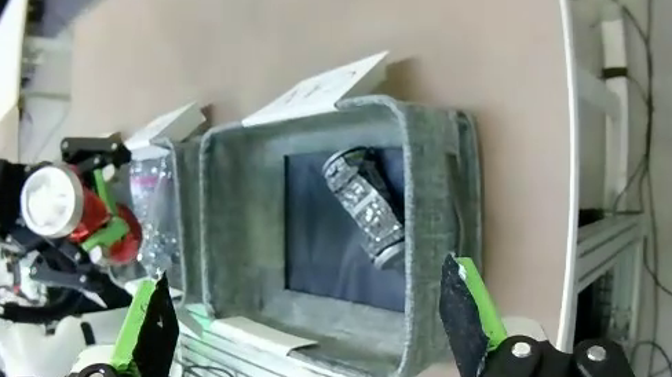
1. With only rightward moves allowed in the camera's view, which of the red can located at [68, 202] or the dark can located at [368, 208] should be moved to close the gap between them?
the red can
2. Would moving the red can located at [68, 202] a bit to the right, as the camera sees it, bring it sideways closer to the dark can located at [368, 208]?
yes
